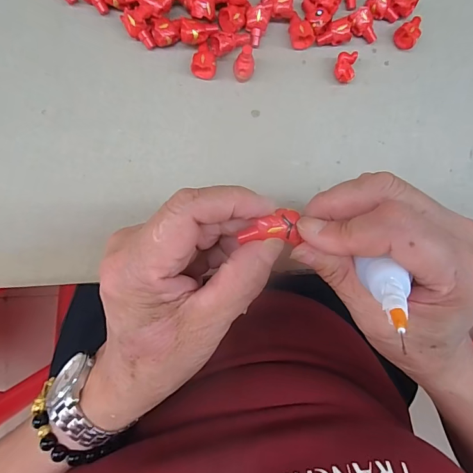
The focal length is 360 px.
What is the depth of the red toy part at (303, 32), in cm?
25.7
